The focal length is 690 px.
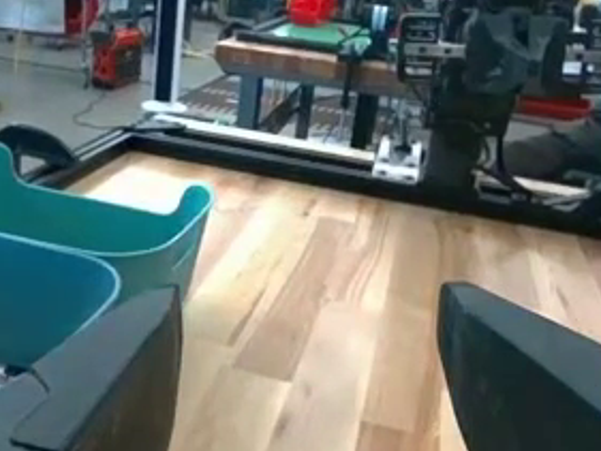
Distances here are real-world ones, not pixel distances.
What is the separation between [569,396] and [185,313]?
0.41m

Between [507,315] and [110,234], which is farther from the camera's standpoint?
[110,234]

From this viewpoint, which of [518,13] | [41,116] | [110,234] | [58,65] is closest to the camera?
[110,234]

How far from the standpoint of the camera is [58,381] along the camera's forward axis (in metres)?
0.07

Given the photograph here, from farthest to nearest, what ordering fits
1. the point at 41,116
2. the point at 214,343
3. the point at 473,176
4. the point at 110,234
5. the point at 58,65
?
the point at 58,65 > the point at 41,116 > the point at 473,176 > the point at 110,234 > the point at 214,343

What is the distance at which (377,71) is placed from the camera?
70.69 inches

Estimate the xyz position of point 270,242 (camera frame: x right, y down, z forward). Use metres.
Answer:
(-0.027, 0.014, 0.603)

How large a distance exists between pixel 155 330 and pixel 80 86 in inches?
204.41

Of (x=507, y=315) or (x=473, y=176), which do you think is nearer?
(x=507, y=315)

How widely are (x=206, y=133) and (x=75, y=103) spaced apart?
3941 mm

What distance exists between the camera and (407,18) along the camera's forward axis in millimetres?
555

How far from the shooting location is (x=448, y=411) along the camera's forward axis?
410 millimetres

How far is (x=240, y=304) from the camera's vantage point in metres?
0.49

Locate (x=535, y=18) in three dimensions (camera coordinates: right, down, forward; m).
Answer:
(0.180, -0.160, 0.537)

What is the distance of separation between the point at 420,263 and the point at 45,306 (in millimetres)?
336

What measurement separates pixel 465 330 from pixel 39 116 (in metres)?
4.34

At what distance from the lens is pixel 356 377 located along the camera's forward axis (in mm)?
430

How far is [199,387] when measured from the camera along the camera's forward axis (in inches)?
15.54

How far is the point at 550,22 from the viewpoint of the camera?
53.2 cm

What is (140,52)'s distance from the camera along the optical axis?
5432mm

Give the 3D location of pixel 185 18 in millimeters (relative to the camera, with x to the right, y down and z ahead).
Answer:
(-832, -1489, 4874)

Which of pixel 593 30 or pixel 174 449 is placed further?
pixel 593 30

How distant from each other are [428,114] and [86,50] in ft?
16.55
